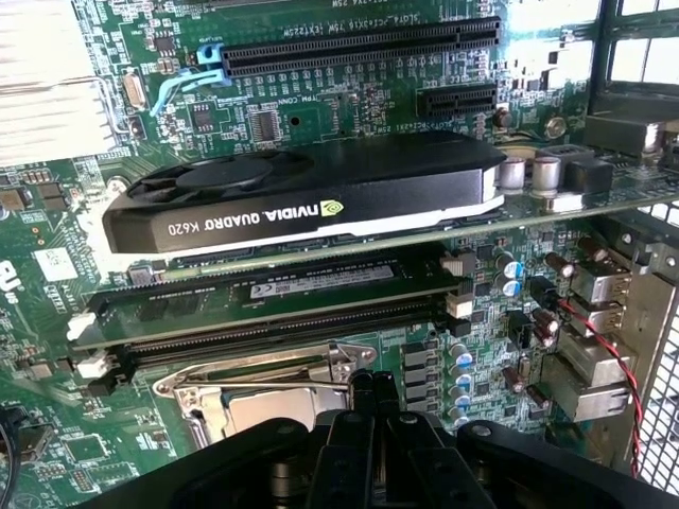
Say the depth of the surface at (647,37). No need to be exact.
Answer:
13 cm
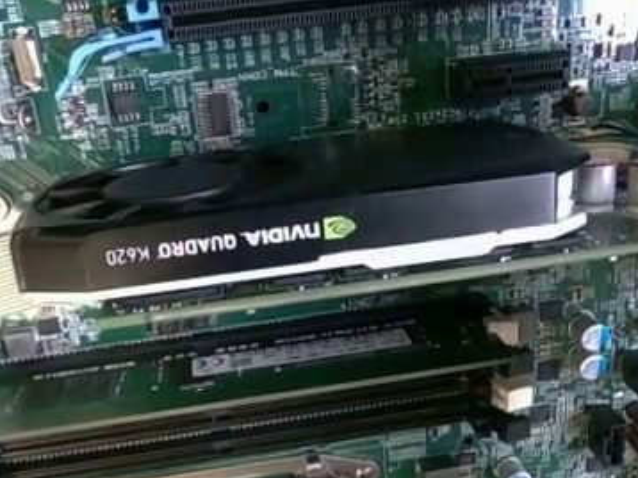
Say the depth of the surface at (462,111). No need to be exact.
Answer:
17 cm
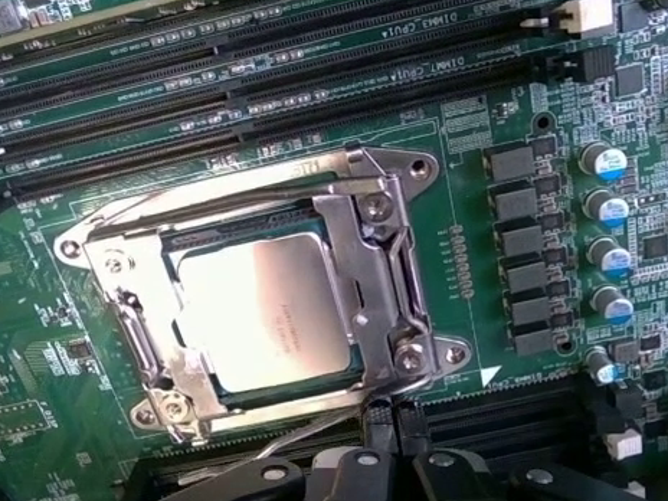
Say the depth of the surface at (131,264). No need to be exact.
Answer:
15 cm
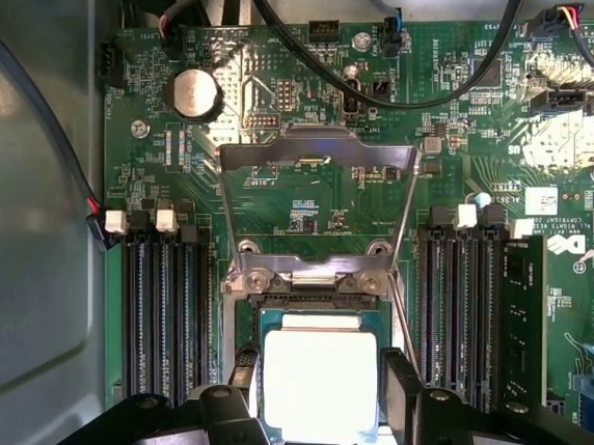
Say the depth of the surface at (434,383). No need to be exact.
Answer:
17 cm
